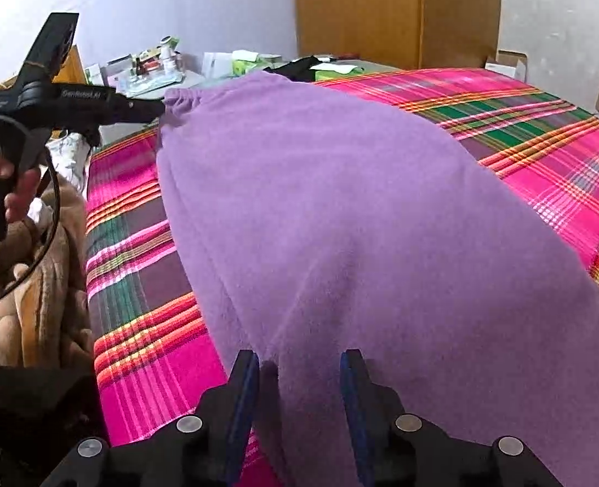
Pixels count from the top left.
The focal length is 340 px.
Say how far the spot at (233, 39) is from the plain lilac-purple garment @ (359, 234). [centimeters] 165.4 cm.
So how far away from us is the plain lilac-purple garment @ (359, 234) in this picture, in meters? 0.165 m.
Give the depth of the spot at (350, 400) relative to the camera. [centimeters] 9.0 cm.
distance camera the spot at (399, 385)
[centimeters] 11.3 cm.
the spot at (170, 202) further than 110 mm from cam Yes.
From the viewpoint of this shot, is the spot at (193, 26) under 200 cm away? Yes.
